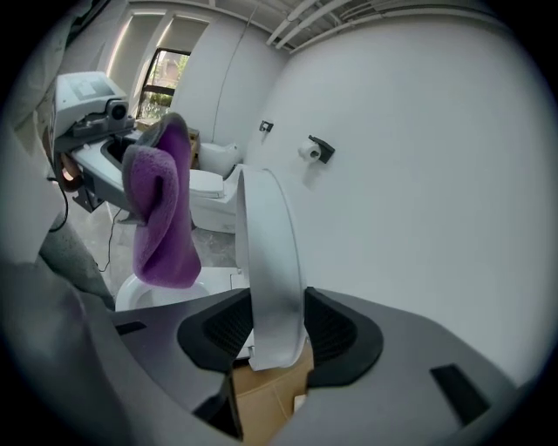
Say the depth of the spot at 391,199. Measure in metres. 0.408
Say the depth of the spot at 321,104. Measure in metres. 0.748
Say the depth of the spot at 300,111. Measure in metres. 0.948
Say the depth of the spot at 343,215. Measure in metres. 0.580
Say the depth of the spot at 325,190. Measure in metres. 0.678
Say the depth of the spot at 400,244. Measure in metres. 0.365
